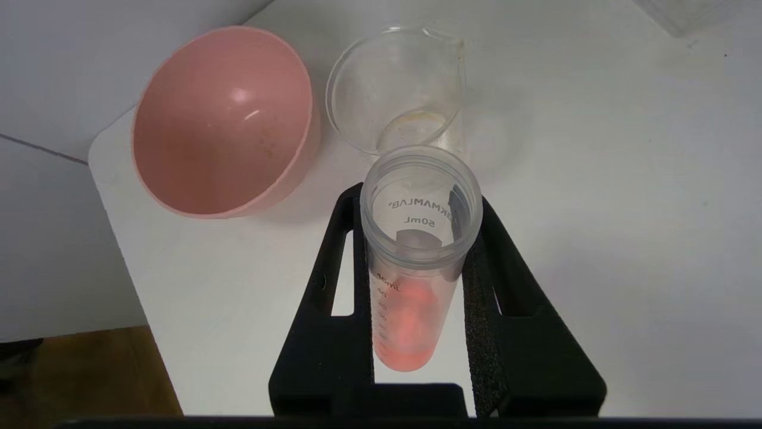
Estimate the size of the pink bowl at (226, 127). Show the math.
Actual span ≈ 14.3 cm
Edges: (132, 147), (313, 101)
Span in the image = √((313 - 132)² + (147 - 101)²) = 187 px
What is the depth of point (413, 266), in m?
0.101
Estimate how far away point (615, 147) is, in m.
0.284
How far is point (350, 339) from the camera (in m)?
0.075
